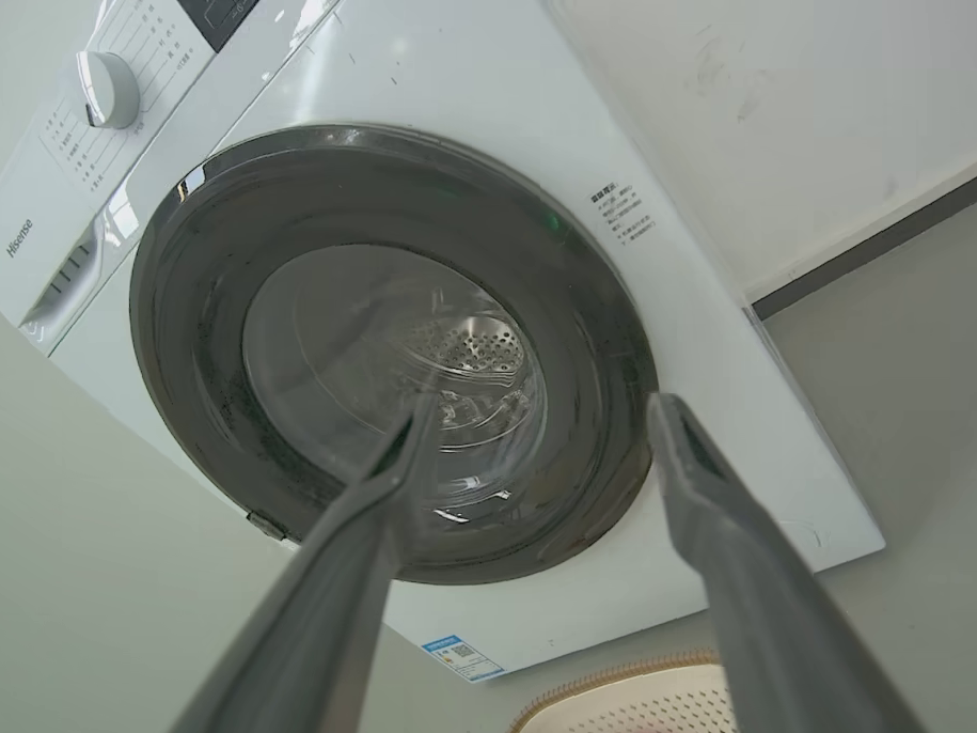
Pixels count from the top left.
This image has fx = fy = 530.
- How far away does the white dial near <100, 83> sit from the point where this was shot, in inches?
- around 15.3 inches
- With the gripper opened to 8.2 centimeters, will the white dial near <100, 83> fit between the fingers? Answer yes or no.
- yes
